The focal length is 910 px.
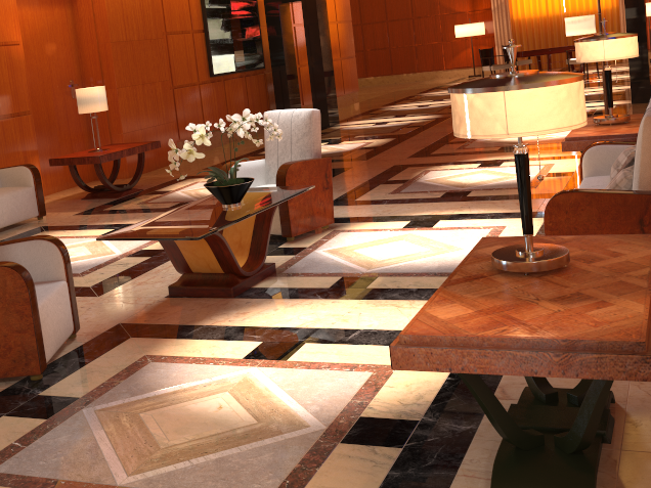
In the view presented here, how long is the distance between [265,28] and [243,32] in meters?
1.11

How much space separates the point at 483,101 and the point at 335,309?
2336mm

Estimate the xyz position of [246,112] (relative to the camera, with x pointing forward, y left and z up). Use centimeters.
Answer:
(582, 51, 85)

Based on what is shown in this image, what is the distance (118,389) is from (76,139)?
790 centimetres

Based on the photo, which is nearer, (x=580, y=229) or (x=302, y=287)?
(x=580, y=229)

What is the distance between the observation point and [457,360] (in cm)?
265

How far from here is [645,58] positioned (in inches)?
540

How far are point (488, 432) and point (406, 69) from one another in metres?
24.2

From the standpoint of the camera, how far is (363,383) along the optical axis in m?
4.03

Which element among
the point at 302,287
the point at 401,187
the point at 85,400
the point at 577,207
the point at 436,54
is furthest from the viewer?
the point at 436,54

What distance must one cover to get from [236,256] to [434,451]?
9.61ft

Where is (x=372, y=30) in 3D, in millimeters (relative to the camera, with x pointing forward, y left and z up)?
(26897, -1411, 6419)

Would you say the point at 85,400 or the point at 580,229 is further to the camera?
the point at 580,229

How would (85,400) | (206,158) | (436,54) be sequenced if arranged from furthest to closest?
(436,54) → (206,158) → (85,400)

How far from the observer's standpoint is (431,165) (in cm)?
1004

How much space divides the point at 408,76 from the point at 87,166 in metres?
16.6

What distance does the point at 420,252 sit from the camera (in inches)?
244

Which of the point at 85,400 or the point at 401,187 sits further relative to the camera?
the point at 401,187

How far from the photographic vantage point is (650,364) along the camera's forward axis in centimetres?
245

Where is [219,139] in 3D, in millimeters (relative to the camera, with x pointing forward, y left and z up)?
(14506, 1710, 1681)

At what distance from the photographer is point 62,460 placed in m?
3.55

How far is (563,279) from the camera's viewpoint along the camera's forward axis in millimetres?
3096

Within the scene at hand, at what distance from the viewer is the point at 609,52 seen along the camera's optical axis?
22.0 ft
